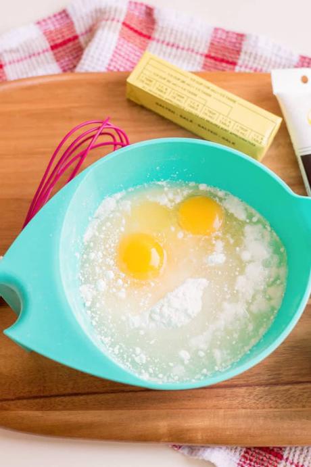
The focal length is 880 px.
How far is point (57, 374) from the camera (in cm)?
64.6
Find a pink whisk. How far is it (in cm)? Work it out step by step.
Pixel: (74, 157)
Edge pixels: (23, 225), (112, 124)
Span in pixels = √((112 - 23)² + (225 - 124)²) = 135 px
Real span ≈ 10.5 cm
Depth = focal length · real span / span in pixels = 880 · 10.5 / 135 = 68.4 cm
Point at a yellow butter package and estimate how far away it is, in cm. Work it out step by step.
Pixel: (201, 106)
Edge pixels: (130, 74), (271, 140)
Span in pixels = √((271 - 130)² + (140 - 74)²) = 156 px
Real span ≈ 12.0 cm
Depth = focal length · real span / span in pixels = 880 · 12.0 / 156 = 67.7 cm
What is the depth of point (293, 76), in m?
0.696
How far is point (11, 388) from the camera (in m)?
0.644
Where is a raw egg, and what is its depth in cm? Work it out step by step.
Pixel: (140, 256)
Edge pixels: (120, 241), (161, 270)
Span in pixels = √((161 - 120)² + (270 - 241)²) = 50 px
Real span ≈ 3.8 cm
Depth = focal length · real span / span in pixels = 880 · 3.8 / 50 = 66.9 cm
